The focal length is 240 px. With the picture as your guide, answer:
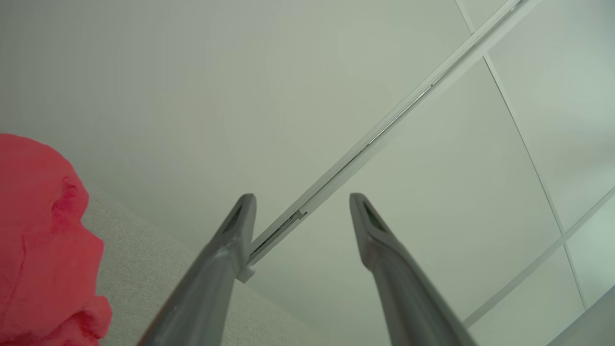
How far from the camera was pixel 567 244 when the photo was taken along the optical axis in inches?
41.13

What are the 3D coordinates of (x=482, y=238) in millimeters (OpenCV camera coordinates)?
(733, 241, 970)

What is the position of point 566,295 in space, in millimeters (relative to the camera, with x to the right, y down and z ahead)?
(1335, 598, 1133)

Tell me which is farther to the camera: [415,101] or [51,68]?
[415,101]

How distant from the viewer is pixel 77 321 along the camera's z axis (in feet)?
0.534

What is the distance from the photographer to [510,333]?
1.125 meters

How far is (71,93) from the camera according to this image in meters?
0.539

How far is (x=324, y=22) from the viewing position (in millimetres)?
611

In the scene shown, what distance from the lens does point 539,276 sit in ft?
3.423

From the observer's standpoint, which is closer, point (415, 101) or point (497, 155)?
point (415, 101)

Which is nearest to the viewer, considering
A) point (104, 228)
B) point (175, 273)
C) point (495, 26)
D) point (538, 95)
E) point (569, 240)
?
point (104, 228)

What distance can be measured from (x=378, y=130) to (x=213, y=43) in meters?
0.510

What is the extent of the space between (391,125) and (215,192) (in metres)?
0.570

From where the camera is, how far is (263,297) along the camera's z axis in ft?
1.573

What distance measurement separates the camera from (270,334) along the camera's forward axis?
0.393 m

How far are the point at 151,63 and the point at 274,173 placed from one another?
1.337 ft

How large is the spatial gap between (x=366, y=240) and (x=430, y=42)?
2.664 feet
